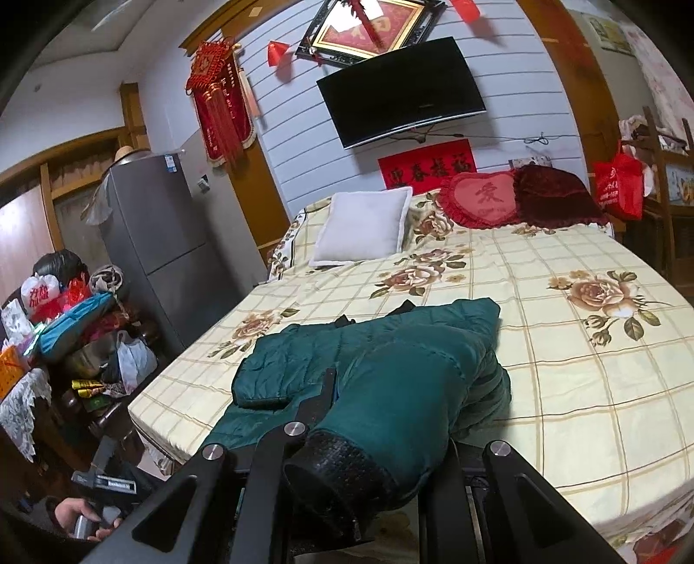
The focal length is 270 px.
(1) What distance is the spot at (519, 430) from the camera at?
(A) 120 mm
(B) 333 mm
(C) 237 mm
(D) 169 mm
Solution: C
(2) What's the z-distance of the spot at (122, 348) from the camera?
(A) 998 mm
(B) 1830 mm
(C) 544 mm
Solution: A
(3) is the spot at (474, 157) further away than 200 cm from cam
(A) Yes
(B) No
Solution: B
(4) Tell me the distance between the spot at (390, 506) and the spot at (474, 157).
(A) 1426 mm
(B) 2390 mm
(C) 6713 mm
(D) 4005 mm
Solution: A
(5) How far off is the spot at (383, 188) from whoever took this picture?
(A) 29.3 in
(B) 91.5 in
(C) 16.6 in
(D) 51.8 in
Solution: D
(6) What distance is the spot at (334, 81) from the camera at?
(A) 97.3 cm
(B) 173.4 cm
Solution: A
